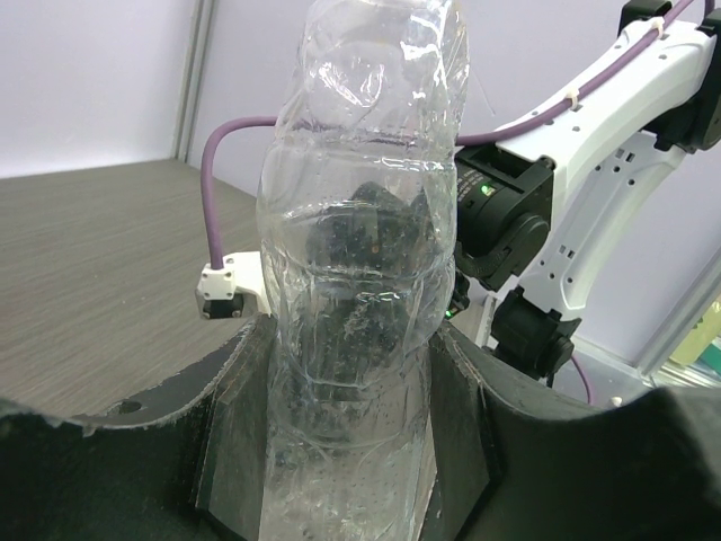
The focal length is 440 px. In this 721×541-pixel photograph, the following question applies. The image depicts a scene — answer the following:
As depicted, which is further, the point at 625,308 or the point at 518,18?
the point at 625,308

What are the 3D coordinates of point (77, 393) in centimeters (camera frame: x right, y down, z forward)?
(-23.7, 10.1, 36.5)

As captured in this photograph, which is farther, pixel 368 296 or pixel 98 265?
pixel 98 265

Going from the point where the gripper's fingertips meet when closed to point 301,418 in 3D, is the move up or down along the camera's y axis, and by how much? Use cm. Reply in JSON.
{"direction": "down", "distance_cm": 2.4}

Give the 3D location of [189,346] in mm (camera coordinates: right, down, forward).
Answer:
(-178, 76, 457)

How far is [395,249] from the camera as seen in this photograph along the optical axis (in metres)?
0.117

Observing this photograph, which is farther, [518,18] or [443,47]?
[518,18]

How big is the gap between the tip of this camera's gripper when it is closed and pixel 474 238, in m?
0.152

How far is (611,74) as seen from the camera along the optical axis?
0.317 metres

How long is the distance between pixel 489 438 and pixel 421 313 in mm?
54

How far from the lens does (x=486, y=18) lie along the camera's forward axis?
68.0 cm

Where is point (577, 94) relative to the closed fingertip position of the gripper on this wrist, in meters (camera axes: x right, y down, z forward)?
(0.156, -0.145, 0.161)

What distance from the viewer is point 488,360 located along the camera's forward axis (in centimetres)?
10.2

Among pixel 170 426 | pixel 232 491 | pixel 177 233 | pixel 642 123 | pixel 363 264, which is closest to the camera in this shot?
pixel 170 426

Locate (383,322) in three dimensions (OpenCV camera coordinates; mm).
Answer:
(6, 14, 121)

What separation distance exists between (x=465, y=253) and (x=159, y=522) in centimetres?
24.4

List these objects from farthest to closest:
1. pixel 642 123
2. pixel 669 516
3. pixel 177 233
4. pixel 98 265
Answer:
pixel 177 233, pixel 98 265, pixel 642 123, pixel 669 516

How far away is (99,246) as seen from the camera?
55.8cm

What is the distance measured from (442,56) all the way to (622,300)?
0.771 meters

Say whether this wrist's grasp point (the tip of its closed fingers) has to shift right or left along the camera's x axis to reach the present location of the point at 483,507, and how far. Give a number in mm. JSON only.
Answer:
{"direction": "right", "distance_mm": 25}

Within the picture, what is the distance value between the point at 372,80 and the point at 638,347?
32.67 inches

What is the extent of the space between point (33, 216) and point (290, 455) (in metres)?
0.606

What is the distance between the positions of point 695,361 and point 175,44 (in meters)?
1.204

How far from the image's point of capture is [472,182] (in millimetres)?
286

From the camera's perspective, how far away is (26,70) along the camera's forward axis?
0.628 meters

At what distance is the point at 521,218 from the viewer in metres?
0.273

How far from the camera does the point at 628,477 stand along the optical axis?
0.140 ft
